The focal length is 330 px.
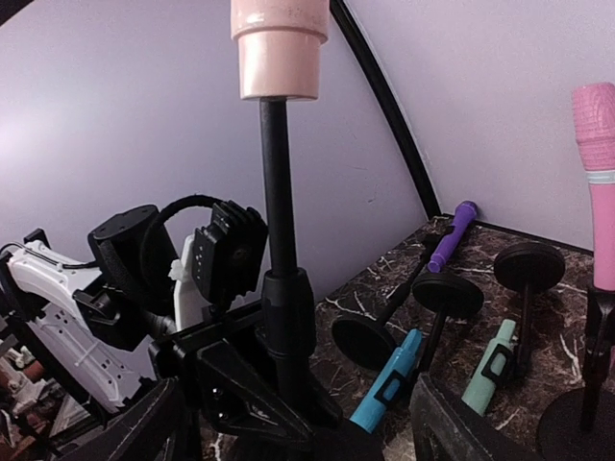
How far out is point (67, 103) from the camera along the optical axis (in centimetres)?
51.9

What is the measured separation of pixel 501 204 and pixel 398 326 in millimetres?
336

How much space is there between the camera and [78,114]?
20.93 inches

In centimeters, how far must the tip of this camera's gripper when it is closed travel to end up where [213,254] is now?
8.9

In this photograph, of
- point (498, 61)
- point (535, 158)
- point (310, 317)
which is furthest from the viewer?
point (535, 158)

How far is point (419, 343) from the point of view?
1.320ft

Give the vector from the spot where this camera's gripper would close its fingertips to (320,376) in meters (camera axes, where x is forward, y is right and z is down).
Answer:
(0.423, 0.036, 0.191)

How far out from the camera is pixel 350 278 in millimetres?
791

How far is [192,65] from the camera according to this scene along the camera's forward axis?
0.588 meters

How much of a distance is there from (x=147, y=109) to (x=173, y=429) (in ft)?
2.103

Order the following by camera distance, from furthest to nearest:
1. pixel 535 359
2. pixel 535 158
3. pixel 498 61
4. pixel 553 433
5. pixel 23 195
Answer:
pixel 23 195 → pixel 535 158 → pixel 498 61 → pixel 535 359 → pixel 553 433

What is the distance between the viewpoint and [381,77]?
2.287 feet

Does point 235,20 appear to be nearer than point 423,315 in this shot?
Yes

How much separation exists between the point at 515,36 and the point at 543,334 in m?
0.428

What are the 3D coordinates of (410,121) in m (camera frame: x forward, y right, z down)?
(0.719, 0.265, -0.259)

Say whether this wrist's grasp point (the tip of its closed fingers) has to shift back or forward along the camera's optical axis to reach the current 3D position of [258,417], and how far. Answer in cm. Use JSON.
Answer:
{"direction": "forward", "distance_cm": 8.0}

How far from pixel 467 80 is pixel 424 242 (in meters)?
0.334

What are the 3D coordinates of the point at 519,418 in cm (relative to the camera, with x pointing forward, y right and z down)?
(27.7, 25.4, 21.5)

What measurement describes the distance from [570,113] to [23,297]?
0.834 meters

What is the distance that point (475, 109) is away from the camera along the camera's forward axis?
1.705 ft

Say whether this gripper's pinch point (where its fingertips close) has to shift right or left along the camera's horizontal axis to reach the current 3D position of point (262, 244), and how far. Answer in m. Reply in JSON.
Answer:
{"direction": "left", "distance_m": 0.020}

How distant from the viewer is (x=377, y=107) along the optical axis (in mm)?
738

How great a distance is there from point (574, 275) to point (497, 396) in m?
0.241

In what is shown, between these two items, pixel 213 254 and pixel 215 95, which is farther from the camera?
pixel 215 95

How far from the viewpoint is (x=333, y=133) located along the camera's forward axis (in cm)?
71.4

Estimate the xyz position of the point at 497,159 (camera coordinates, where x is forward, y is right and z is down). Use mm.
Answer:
(539, 378, -136)

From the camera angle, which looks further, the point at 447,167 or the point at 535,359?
the point at 447,167
